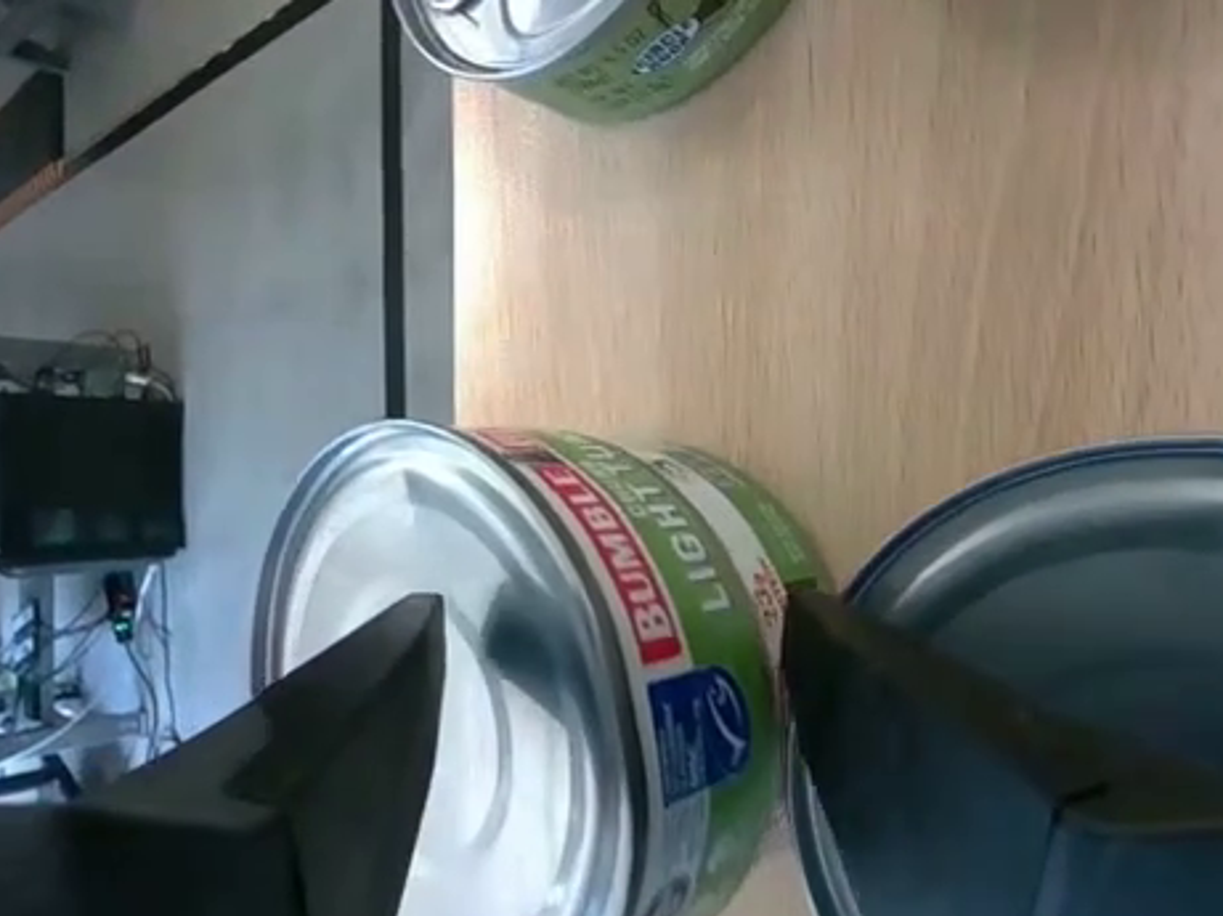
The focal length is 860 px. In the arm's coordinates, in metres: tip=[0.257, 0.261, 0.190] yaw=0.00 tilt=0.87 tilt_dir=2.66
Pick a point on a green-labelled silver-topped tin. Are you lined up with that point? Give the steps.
Green-labelled silver-topped tin: pixel (542, 694)
Going straight down, the gripper lands at: (626, 635)
Offset right in the picture ≈ -0.003 m
Offset up in the picture ≈ -0.006 m
Picture right, in the arm's axes = (cos(yaw), sin(yaw)) = (cos(0.00), sin(0.00)) = (1.000, 0.000)
Picture up, in the arm's axes = (-sin(yaw), cos(yaw)) = (0.000, 1.000)
Move = offset right × picture right + offset up × picture up = -0.003 × (1.000, 0.000) + (-0.006) × (0.000, 1.000) = (-0.003, -0.006) m
Target = tip + move = (0.257, 0.261) + (-0.003, -0.006) = (0.254, 0.255) m
Distance to move = √((-0.003)² + (-0.006)²) = 0.007 m
Lined up (within 0.02 m)? 0.007 < 0.02, so yes
